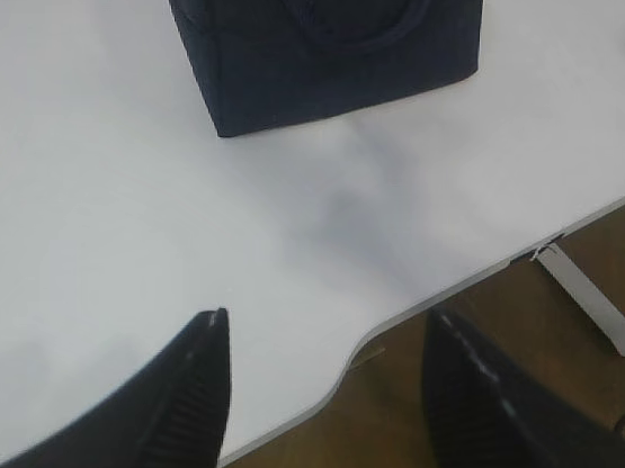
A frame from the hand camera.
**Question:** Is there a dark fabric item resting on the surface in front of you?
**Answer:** Yes, a dark fabric item is resting on it.

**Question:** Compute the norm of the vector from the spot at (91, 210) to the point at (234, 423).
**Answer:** Roughly 18.9cm.

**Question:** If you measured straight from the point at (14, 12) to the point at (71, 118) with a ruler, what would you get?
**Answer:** Around 17.6cm, point to point.

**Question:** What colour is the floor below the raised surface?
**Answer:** Brown

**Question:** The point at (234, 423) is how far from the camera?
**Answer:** Estimated at 32.0cm.

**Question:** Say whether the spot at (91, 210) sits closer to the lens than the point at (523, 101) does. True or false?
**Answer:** True

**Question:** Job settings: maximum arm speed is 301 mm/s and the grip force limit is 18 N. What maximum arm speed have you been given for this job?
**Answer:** The maximum arm speed is 301 mm/s.

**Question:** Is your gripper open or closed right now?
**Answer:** My gripper is open, with a gap between its two fingers.

